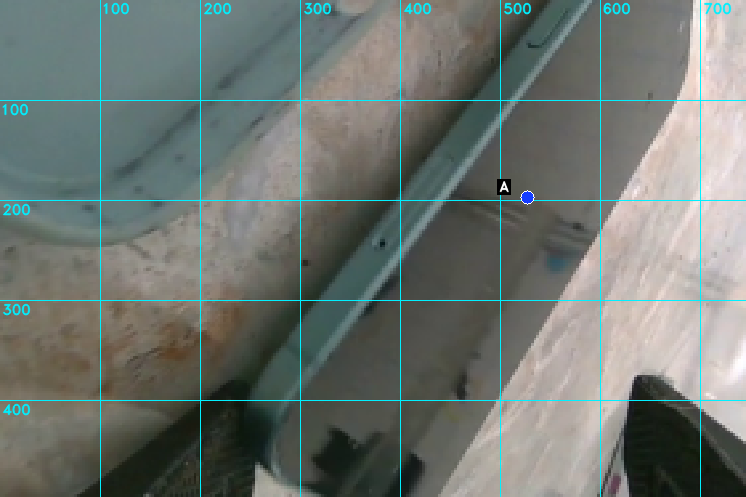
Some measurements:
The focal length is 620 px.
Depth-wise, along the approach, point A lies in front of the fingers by 44 mm.
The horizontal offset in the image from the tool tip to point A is 19 mm to the right.
